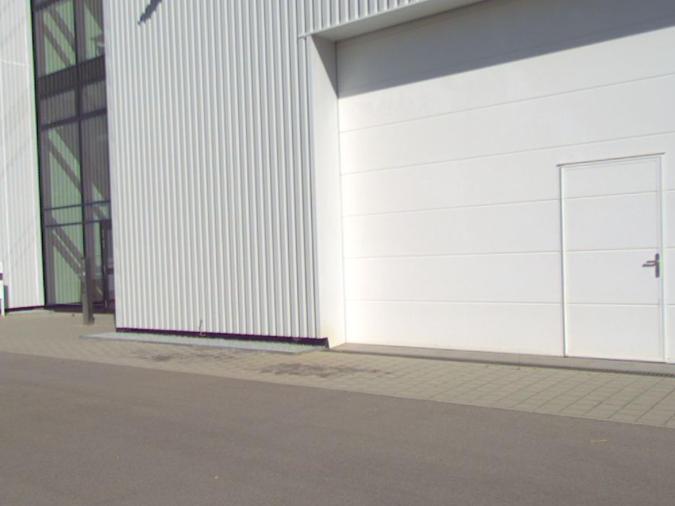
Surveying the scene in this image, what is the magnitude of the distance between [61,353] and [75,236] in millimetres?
11476

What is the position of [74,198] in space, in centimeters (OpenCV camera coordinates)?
(-832, -170, 2204)

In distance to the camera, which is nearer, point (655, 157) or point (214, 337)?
point (655, 157)

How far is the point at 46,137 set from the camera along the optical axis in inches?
832

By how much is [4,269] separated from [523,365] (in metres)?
16.1

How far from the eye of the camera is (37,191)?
68.7 feet

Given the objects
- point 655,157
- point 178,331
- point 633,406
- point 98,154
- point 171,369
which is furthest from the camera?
point 98,154

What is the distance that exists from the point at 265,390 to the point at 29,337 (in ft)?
28.1

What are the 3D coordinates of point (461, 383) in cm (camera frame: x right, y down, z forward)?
(125, 132, 773)

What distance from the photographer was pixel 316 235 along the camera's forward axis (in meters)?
10.3

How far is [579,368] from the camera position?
8.55 meters

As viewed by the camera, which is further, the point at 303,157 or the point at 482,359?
the point at 303,157

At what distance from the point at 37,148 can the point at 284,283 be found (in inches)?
541

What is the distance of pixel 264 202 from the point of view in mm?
10868

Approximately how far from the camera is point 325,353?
10266 millimetres

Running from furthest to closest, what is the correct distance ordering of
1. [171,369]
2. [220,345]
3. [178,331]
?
1. [178,331]
2. [220,345]
3. [171,369]

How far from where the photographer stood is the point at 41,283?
68.5ft

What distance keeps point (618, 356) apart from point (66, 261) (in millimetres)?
17314

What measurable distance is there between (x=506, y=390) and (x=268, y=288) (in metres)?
4.41

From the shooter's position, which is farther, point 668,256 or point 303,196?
point 303,196

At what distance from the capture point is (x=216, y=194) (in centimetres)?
1137

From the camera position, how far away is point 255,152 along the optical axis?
10965mm

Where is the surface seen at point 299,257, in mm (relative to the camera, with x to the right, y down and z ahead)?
(-562, 60, 10485)
